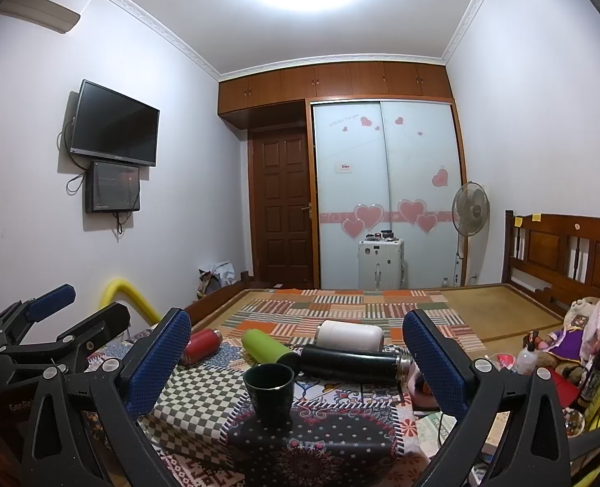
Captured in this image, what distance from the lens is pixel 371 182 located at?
2281 millimetres

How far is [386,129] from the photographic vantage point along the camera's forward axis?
2174 millimetres

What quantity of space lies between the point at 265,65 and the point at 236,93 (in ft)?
1.49

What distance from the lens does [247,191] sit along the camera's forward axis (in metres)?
3.16

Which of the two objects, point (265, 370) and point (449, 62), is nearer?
point (265, 370)

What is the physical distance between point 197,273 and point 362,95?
7.668ft

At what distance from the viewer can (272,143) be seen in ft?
10.01

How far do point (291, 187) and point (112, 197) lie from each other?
2187 mm

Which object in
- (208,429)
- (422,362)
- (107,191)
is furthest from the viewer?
(107,191)

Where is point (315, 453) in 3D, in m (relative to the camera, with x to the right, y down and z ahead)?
(0.023, 0.287, 0.257)

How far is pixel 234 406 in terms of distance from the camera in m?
0.35

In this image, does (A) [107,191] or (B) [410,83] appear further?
(B) [410,83]

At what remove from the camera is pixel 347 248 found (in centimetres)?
239.6

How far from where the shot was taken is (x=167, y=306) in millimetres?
1710

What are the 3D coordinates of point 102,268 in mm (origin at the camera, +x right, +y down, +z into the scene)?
(-1134, 146, 1122)

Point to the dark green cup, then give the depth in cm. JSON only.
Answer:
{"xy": [269, 391], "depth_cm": 29.0}

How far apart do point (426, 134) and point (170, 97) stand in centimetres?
235.6

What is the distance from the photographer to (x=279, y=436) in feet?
0.93
